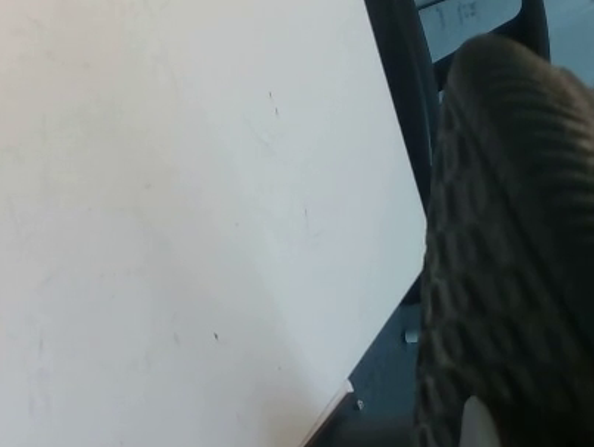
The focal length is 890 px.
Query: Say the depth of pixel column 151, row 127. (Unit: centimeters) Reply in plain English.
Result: The camera is separated from pixel column 151, row 127 by 44 centimeters.
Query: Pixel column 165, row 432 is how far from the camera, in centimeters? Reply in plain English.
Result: The camera is separated from pixel column 165, row 432 by 40 centimeters.
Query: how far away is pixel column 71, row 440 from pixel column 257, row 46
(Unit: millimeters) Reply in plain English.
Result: Measured in 3D, the distance from pixel column 257, row 46 to pixel column 71, row 440 is 287 millimeters.
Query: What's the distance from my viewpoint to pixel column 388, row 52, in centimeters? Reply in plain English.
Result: The depth of pixel column 388, row 52 is 119 centimeters.
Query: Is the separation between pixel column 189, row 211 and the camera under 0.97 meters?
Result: yes
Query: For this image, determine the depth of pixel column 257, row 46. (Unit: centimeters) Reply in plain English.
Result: Looking through the camera, pixel column 257, row 46 is about 55 centimeters away.
